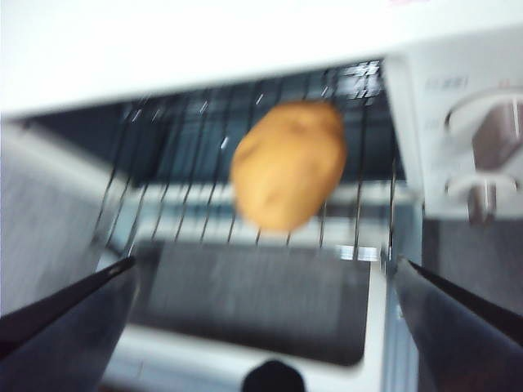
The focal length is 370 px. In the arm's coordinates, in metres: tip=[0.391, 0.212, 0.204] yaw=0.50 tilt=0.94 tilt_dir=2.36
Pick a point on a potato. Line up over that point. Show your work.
Potato: at (288, 164)
Where the gripper would land: (352, 338)
Offset right in the image ≈ -0.001 m
Offset up in the image ≈ 0.067 m
Image right, in the arm's axes = (cos(yaw), sin(yaw)) = (cos(0.50), sin(0.50)) = (0.878, 0.479)
Image up, in the arm's axes = (-sin(yaw), cos(yaw)) = (-0.479, 0.878)
Move = offset right · image right + offset up · image up = -0.001 · (0.878, 0.479) + 0.067 · (-0.479, 0.878) = (-0.033, 0.058) m
New position = tip + move = (0.391, 0.212) + (-0.033, 0.058) = (0.358, 0.270) m
Length of the move = √((-0.033)² + 0.058²) = 0.067 m
Already lined up (within 0.02 m)? 0.067 ≥ 0.02, so no
